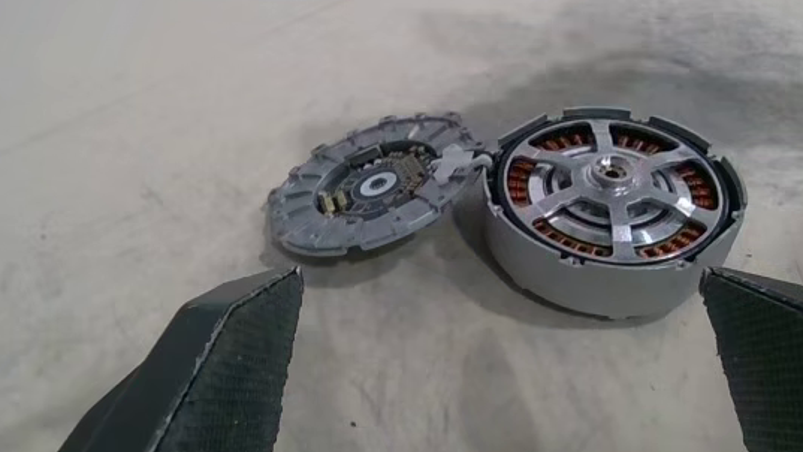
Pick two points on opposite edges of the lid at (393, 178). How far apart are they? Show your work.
Actual span ≈ 8.7 cm
Edges: (271, 231), (476, 142)
Span in pixels = √((476 - 271)² + (231 - 142)²) = 223 px
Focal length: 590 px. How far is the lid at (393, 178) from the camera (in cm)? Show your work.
Depth = focal length · actual span / span in pixels = 590 · 8.7 / 223 = 23.0 cm
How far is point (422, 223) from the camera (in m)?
0.208
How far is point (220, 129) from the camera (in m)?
0.294
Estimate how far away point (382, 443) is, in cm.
16.9
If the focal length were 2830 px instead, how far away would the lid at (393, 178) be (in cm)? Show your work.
Depth = focal length · actual span / span in pixels = 2830 · 8.7 / 223 = 110.4 cm
